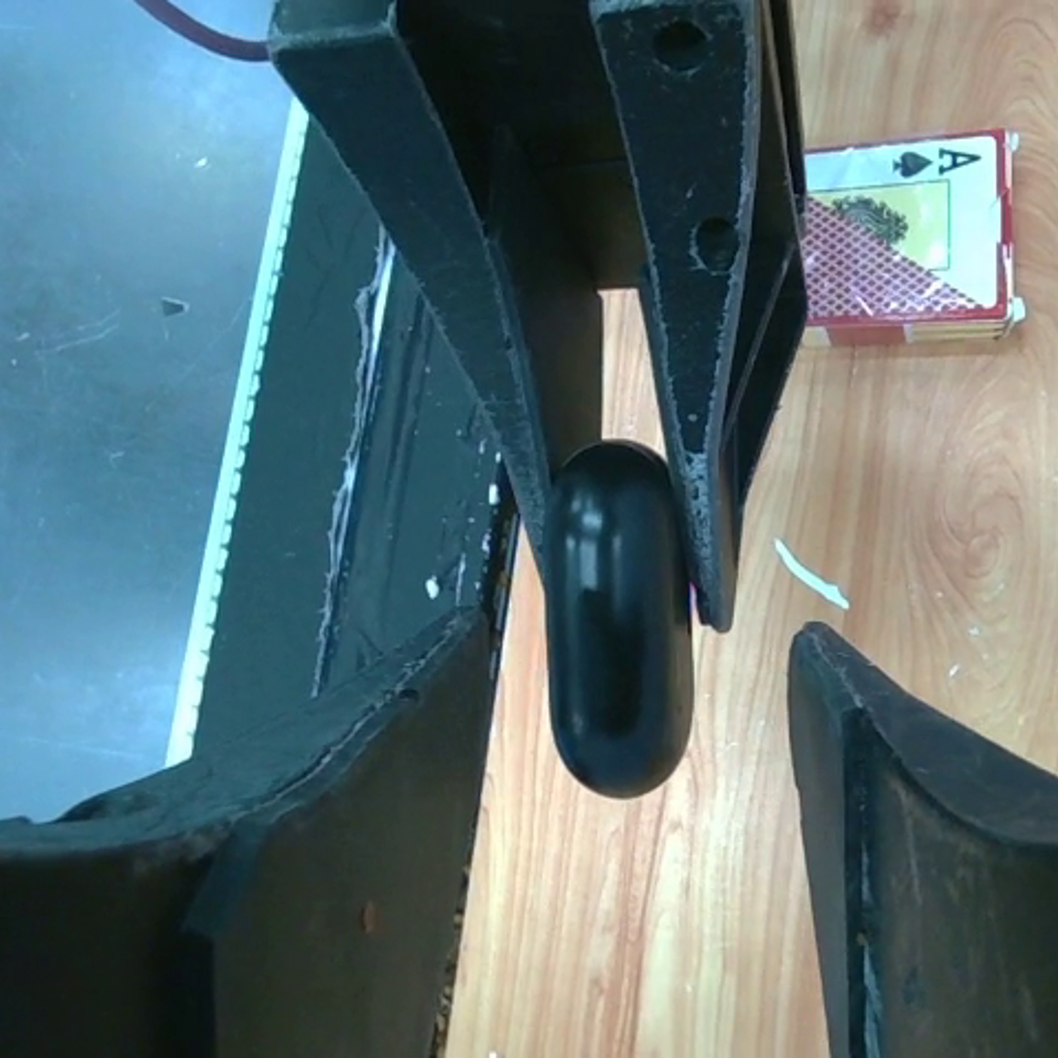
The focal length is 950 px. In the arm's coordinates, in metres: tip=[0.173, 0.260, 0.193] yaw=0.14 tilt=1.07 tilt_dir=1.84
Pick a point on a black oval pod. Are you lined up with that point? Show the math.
Black oval pod: pixel (622, 673)
Where the gripper would land if lowered vertically: (783, 666)
Error right in the image ≈ -0.007 m
Error up in the image ≈ -0.005 m
Image right, in the arm's axes = (cos(yaw), sin(yaw)) = (cos(0.14), sin(0.14)) = (0.990, 0.140)
Image up, in the arm's axes = (-sin(yaw), cos(yaw)) = (-0.140, 0.990)
Move = error right × image right + error up × image up = -0.007 × (0.990, 0.140) + (-0.005) × (-0.140, 0.990) = (-0.006, -0.006) m
Target = tip + move = (0.173, 0.260) + (-0.006, -0.006) = (0.167, 0.254) m
Length of the move = √((-0.006)² + (-0.006)²) = 0.008 m
Lined up (within 0.02 m)? 0.008 < 0.02, so yes
